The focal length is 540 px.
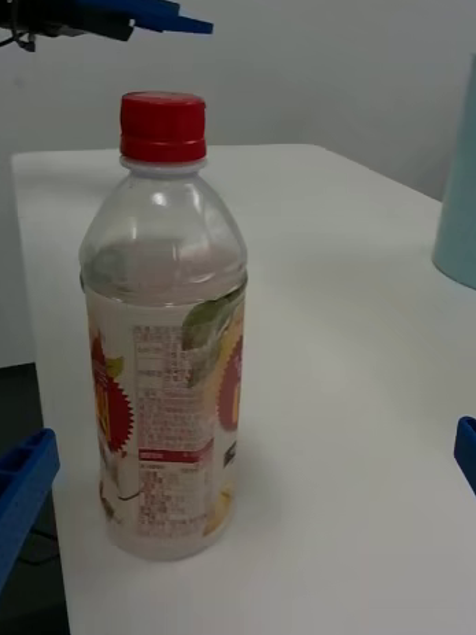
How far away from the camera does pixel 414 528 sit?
0.284 metres

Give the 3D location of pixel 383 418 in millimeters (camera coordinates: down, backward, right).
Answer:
(67, -361, 97)

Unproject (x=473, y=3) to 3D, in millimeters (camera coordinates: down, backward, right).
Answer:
(-1006, -1630, 754)

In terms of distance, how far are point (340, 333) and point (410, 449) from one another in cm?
13.7

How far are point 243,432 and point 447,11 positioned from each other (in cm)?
176.5

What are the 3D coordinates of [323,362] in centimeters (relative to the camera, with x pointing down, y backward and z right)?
(3.4, -41.5, 6.5)

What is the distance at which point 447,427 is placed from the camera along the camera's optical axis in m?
0.356

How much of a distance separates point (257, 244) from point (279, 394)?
27.3cm

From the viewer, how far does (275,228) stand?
26.16 inches

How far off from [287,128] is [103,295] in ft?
5.031

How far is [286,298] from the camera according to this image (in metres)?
0.503

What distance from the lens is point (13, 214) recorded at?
1.432 metres

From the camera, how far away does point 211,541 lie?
26.8 cm

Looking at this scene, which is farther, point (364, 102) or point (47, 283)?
point (364, 102)

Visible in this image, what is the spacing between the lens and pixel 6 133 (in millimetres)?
1317

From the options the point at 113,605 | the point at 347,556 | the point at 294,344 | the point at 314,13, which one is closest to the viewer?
the point at 113,605

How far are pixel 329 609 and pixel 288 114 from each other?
1538 millimetres

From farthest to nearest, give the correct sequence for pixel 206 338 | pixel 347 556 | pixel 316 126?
pixel 316 126
pixel 347 556
pixel 206 338

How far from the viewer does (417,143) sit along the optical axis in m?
1.830

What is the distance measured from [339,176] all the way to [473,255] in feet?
1.344

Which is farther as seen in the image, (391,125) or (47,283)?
(391,125)

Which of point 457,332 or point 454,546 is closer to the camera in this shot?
point 454,546

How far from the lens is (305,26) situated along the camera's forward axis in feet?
4.808
